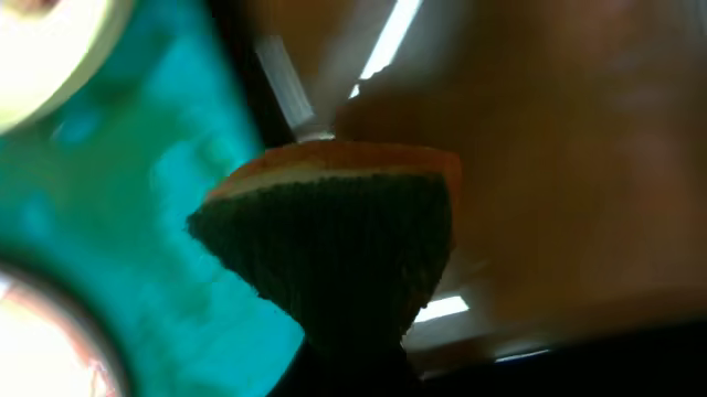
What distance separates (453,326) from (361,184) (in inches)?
5.98

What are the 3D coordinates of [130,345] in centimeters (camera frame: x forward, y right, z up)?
(21.1, -13.0, -8.8)

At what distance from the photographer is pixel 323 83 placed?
0.523 ft

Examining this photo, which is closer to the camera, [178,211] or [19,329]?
[178,211]

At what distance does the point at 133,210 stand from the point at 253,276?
0.153 m

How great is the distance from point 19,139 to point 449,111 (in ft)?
0.706

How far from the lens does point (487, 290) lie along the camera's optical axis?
0.584ft

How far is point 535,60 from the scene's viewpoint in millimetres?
148

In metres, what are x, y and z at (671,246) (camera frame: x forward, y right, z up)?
(0.163, 0.147, -0.023)

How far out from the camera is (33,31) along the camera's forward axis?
0.164 m

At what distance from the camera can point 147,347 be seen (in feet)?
0.689

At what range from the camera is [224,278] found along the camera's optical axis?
0.192 metres

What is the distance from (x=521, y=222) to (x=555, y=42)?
7.8 cm

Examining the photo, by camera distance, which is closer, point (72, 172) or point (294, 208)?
point (294, 208)

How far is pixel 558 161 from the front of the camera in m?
0.158

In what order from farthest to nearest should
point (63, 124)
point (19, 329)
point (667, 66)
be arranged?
point (19, 329)
point (63, 124)
point (667, 66)

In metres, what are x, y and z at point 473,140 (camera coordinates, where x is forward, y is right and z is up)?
(0.160, 0.055, 0.025)

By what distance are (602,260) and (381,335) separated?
0.510ft

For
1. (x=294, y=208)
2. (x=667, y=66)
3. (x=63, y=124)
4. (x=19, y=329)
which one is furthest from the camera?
(x=19, y=329)

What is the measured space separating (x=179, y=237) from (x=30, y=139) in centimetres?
9.0

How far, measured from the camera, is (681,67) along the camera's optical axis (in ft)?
0.470

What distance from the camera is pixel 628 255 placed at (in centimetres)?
16.6
